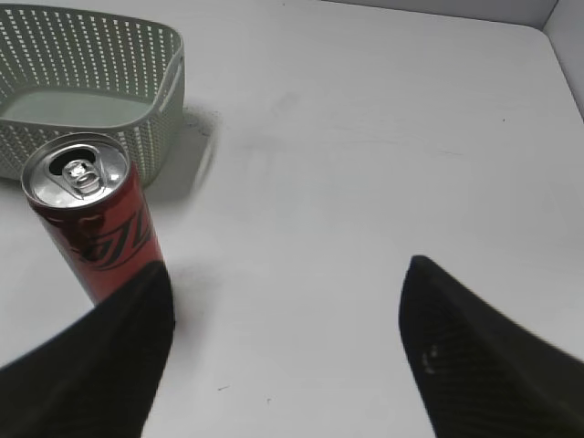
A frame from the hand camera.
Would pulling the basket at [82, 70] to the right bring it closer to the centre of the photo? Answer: Yes.
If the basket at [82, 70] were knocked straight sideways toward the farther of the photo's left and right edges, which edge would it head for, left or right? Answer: Right.
